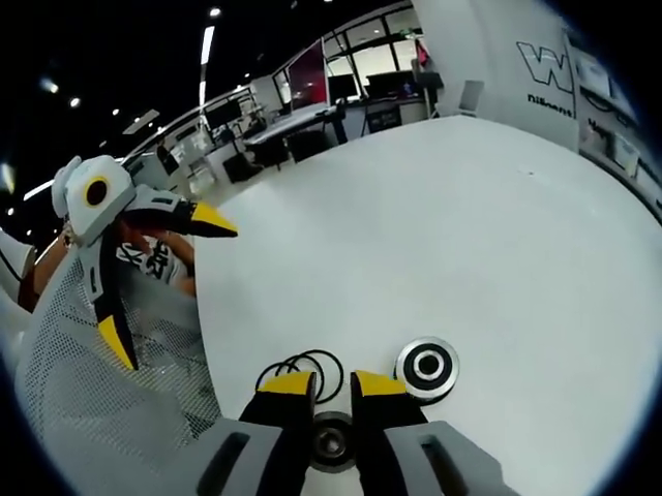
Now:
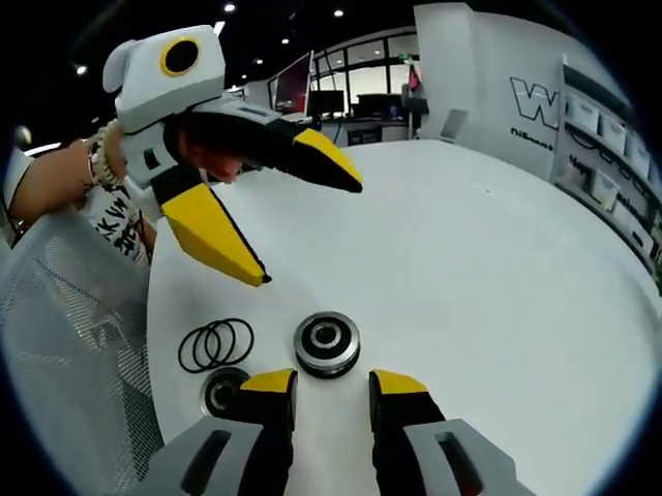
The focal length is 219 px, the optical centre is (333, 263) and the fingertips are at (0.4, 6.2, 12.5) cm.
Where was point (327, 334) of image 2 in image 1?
[430, 365]
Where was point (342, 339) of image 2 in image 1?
[445, 369]
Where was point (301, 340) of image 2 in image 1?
[403, 369]
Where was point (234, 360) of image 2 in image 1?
[325, 398]
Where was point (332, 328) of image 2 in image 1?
[435, 357]
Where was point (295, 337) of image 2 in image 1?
[395, 364]
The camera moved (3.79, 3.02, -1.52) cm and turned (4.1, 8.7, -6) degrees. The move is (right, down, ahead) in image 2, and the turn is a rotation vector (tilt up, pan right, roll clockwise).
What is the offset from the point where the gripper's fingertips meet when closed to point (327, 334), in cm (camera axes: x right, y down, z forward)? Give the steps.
In image 1: (430, 365)
Lens distortion: too large to triangulate
Depth ≈ 13.3 cm
Right of the camera ≈ -0.4 cm
Down from the camera ≈ 4.5 cm
Offset = (right, down, depth) - fingertips = (-0.4, 4.5, 13.3) - (0.4, 6.2, 12.5) = (-0.8, -1.7, 0.8) cm
Between the fingers? maybe
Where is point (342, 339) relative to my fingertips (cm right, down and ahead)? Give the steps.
In image 1: (445, 369)
Lens distortion: too large to triangulate
Depth ≈ 13.1 cm
Right of the camera ≈ 0.6 cm
Down from the camera ≈ 4.7 cm
Offset = (right, down, depth) - fingertips = (0.6, 4.7, 13.1) - (0.4, 6.2, 12.5) = (0.2, -1.5, 0.6) cm
Between the fingers? maybe
